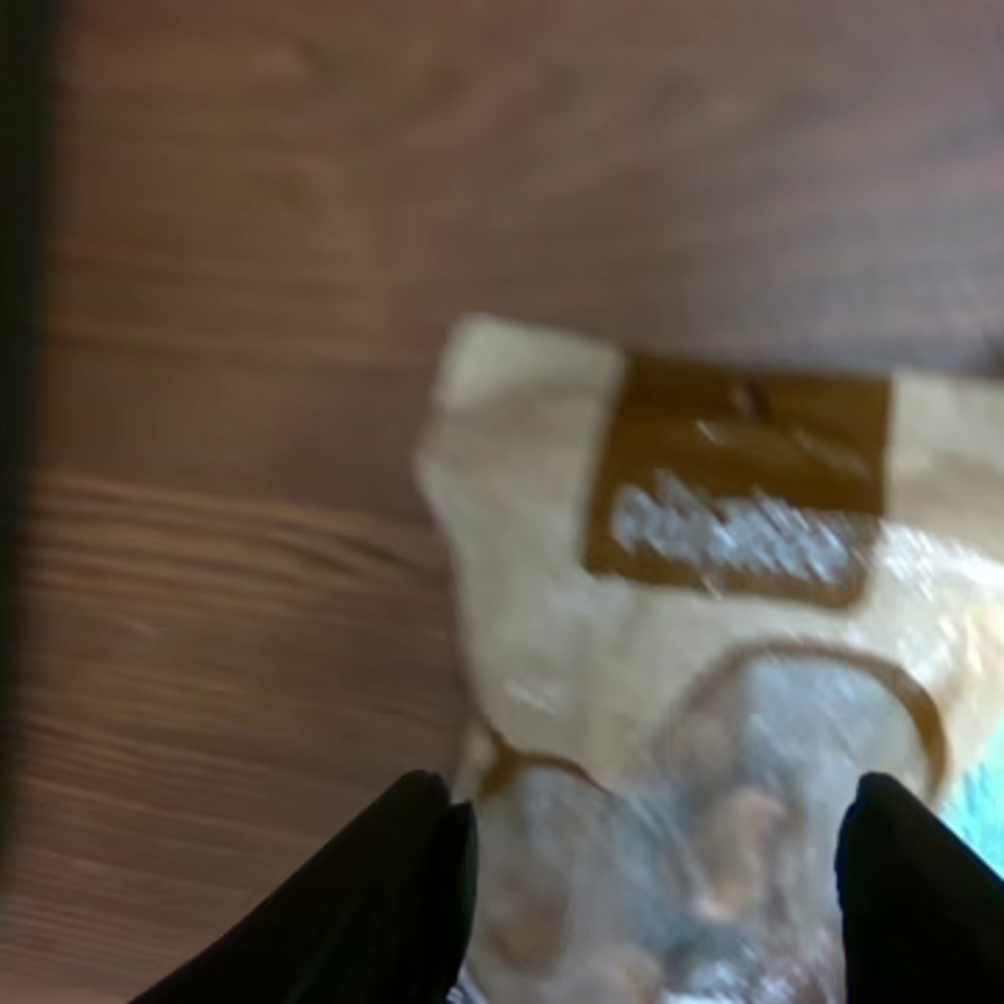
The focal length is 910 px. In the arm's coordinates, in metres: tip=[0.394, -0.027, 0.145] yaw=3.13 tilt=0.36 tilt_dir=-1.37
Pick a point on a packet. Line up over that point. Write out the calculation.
Packet: pixel (765, 559)
Going straight down, the gripper lands at: (662, 596)
Offset right in the picture ≈ 0.024 m
Offset up in the picture ≈ 0.008 m
Picture right, in the arm's axes = (cos(yaw), sin(yaw)) = (cos(3.13), sin(3.13)) = (-1.000, 0.012)
Picture up, in the arm's axes = (-sin(yaw), cos(yaw)) = (-0.012, -1.000)
Move = offset right × picture right + offset up × picture up = 0.024 × (-1.000, 0.012) + 0.008 × (-0.012, -1.000) = (-0.024, -0.008) m
New position = tip + move = (0.394, -0.027) + (-0.024, -0.008) = (0.370, -0.035) m
Length of the move = √((-0.024)² + (-0.008)²) = 0.025 m
Lined up already (within 0.02 m)? 0.025 ≥ 0.02, so no
